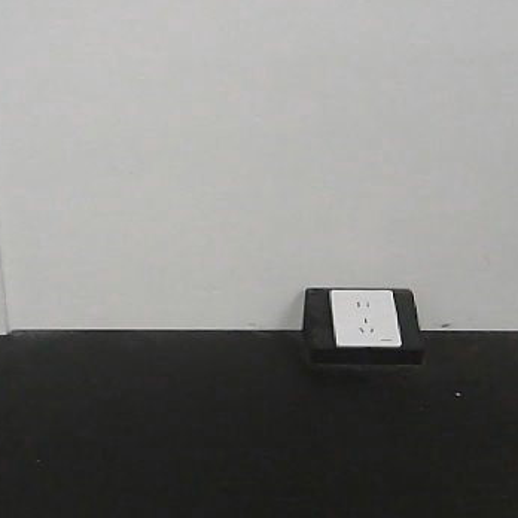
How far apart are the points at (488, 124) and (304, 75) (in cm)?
24.9
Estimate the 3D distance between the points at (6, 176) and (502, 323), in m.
0.722
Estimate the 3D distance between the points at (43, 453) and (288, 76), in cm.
53.5
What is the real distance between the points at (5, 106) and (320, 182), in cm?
41.5
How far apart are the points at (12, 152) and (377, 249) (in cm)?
50.1
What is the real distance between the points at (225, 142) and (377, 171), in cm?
20.1
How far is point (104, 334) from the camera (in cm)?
104.8
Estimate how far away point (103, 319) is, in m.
1.049
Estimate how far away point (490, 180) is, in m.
0.968
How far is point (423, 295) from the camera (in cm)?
102.7
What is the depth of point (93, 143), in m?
0.939
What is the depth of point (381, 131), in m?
0.933
